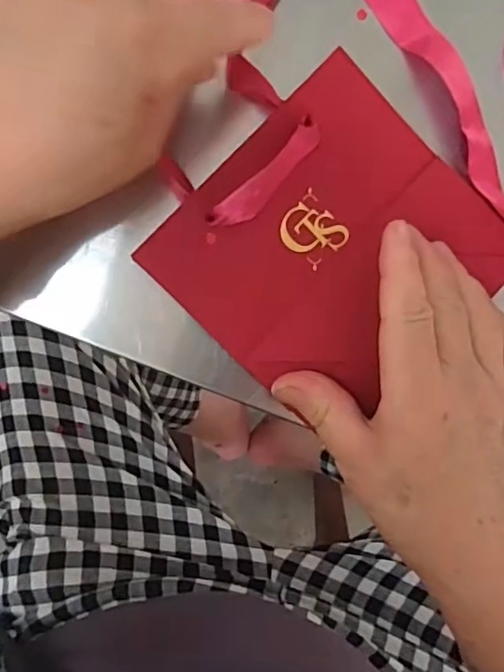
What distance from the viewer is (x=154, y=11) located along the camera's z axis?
187 mm

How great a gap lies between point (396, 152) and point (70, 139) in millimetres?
159

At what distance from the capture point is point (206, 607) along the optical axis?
38.6 centimetres

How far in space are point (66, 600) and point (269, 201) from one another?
0.338 m

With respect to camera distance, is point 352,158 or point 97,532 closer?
point 352,158

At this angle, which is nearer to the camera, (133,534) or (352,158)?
(352,158)

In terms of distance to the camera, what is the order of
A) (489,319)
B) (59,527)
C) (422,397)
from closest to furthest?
1. (422,397)
2. (489,319)
3. (59,527)

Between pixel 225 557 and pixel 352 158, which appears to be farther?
pixel 225 557

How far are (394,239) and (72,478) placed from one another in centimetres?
33.6

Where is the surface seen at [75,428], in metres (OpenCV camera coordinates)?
(-0.143, 0.075, 0.466)

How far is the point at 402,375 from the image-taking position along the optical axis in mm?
234

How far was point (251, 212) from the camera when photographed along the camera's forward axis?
10.44 inches

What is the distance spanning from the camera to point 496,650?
0.238 meters

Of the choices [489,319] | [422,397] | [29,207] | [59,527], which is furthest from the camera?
[59,527]

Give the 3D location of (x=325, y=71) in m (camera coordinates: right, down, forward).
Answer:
(0.034, -0.124, 0.266)

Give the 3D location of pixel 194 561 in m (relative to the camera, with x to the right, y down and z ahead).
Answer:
(-0.046, 0.183, 0.464)

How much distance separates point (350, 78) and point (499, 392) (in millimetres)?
161

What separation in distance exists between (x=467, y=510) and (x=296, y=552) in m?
0.288

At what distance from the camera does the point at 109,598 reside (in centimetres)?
41.6

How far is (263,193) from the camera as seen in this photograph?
0.266 meters

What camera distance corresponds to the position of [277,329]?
0.890ft

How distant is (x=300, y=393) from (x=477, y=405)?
7.6 centimetres

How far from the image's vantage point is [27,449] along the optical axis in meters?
0.461
